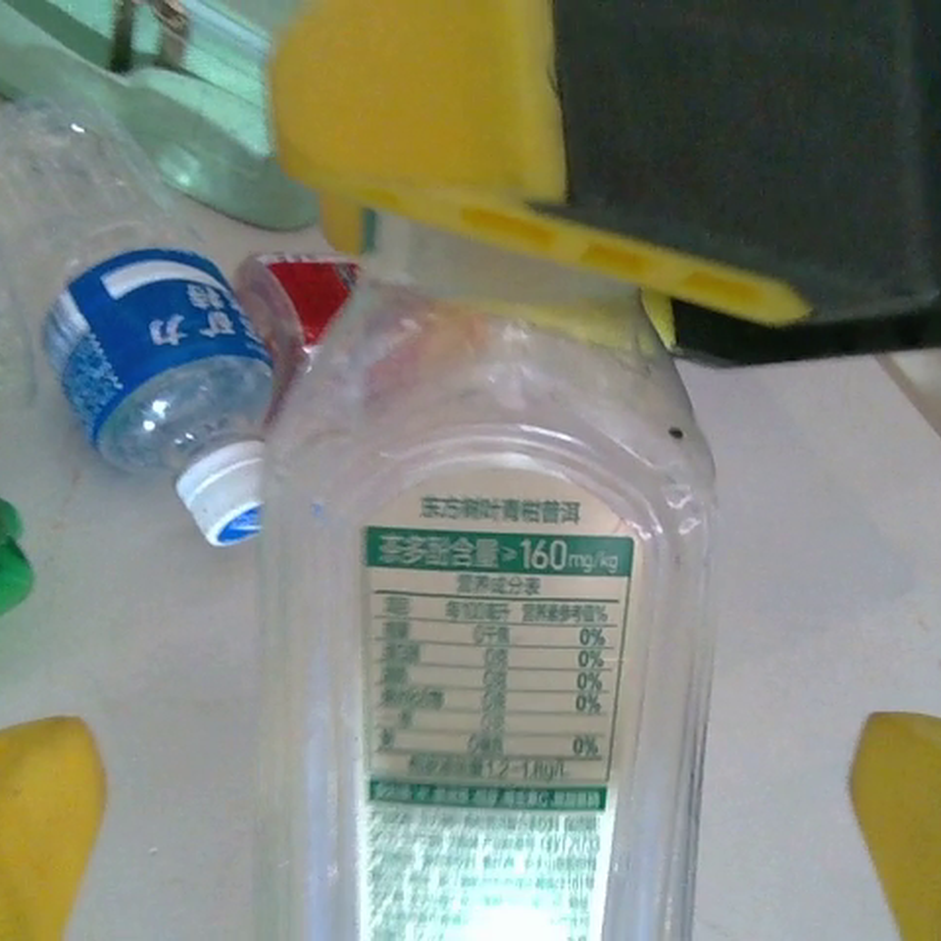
**Question:** If arms enter from the left and right edges of the photo and the nearer arm always does the grasp, should the right arm take the shorter blue-labelled bottle at (157,357)?
**Answer:** No.

**Question:** Should the camera swing left or right to bring the shorter blue-labelled bottle at (157,357) toward the centre of the view?
**Answer:** Left.

